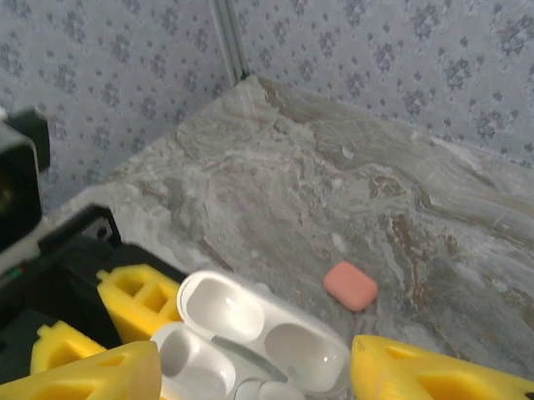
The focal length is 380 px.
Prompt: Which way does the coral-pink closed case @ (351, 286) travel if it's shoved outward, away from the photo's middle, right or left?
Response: right

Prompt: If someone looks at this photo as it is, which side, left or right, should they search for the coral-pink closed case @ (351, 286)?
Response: right

